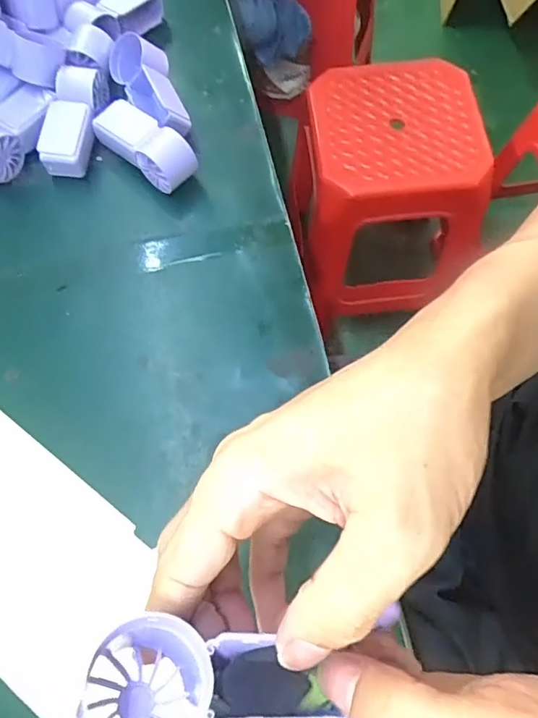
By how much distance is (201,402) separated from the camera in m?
0.368

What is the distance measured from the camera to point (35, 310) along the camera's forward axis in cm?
39.4

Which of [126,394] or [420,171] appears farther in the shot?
[420,171]

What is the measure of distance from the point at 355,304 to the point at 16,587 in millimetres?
870

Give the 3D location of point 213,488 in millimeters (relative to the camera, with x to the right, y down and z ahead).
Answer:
(-18, 43, 179)

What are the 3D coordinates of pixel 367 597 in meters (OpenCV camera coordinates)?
(0.029, 0.071, 0.159)

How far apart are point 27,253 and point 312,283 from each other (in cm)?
74.7

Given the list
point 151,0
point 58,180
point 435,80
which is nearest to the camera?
point 58,180

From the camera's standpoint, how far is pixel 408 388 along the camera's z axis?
0.558 feet

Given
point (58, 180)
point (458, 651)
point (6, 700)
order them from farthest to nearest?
point (58, 180) → point (458, 651) → point (6, 700)

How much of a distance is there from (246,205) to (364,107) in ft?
1.927

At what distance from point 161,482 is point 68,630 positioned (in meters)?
0.100

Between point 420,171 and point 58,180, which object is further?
point 420,171

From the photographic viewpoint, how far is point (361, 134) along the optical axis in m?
0.879

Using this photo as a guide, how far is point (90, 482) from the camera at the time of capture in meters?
0.348

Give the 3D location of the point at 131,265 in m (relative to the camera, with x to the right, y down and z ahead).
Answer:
(-0.106, -0.072, 0.412)

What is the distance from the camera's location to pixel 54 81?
441mm

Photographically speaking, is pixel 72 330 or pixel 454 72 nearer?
pixel 72 330

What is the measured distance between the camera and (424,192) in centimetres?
81.8

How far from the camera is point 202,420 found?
36.3 centimetres

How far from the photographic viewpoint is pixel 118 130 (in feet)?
1.390

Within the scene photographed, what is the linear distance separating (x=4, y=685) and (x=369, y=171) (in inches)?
30.97

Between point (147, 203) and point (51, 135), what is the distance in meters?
0.091
